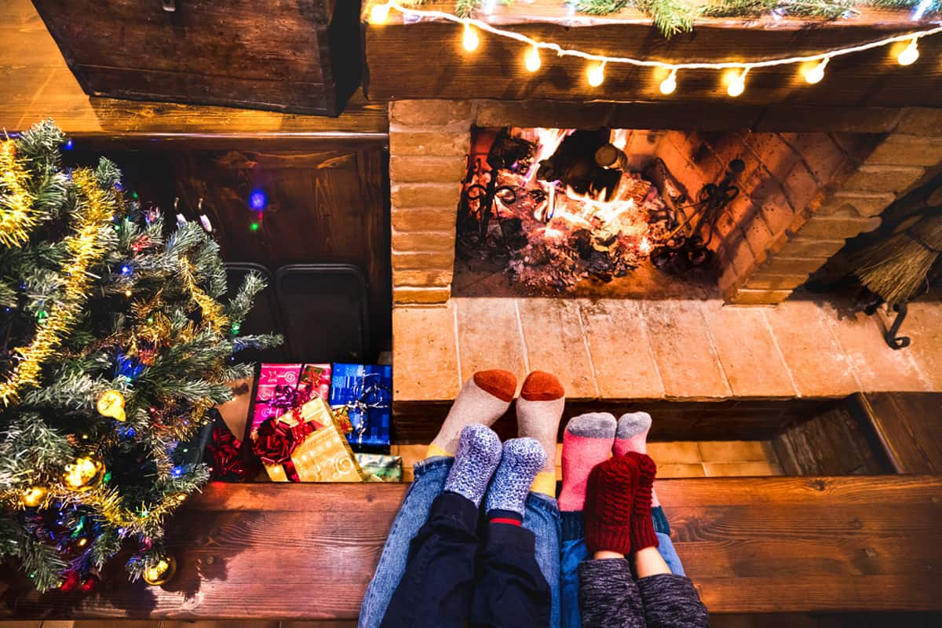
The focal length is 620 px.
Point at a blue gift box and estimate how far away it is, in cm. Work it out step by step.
Location: (364, 404)
Edge pixels: (354, 364), (377, 453)
Size in the image = √((377 − 354)² + (453 − 364)²) = 92 px
Actual size ≈ 21.7 cm
Depth = focal length × actual size ÷ size in the image = 620 × 21.7 ÷ 92 = 146.2 cm
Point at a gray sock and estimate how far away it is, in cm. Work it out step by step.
Location: (474, 462)
Edge pixels: (465, 496), (484, 425)
Size in the image = √((484 − 465)² + (496 − 425)²) = 73 px
Actual size ≈ 13.3 cm
Depth = focal length × actual size ÷ size in the image = 620 × 13.3 ÷ 73 = 113.0 cm
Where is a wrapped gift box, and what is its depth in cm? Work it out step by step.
Location: (306, 447)
Edge pixels: (254, 431), (364, 475)
Size in the image = √((364 − 254)² + (475 − 431)²) = 118 px
Actual size ≈ 25.3 cm
Depth = focal length × actual size ÷ size in the image = 620 × 25.3 ÷ 118 = 132.9 cm
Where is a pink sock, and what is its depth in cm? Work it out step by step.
Location: (634, 438)
Edge pixels: (627, 414), (651, 505)
Size in the image = √((651 − 627)² + (505 − 414)²) = 94 px
Actual size ≈ 18.8 cm
Depth = focal length × actual size ÷ size in the image = 620 × 18.8 ÷ 94 = 124.0 cm
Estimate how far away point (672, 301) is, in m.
1.558
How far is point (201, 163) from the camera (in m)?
1.235
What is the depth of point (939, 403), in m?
1.413
